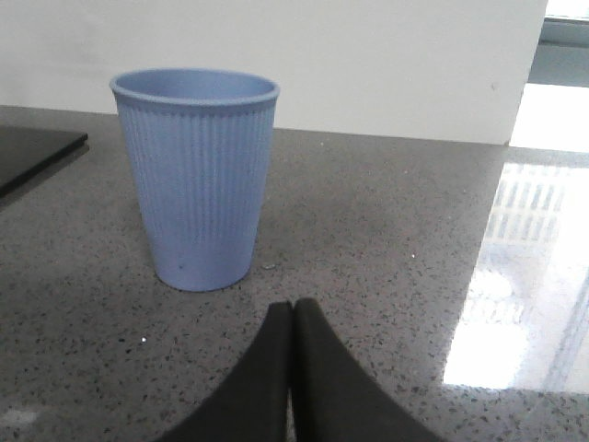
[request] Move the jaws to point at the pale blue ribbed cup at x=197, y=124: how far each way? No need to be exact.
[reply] left by 4 cm, up by 4 cm
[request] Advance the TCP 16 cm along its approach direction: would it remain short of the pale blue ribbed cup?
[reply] no
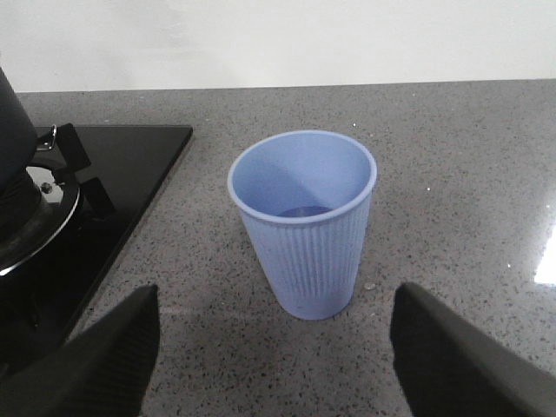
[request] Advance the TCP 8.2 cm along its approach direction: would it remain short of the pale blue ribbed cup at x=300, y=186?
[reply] yes
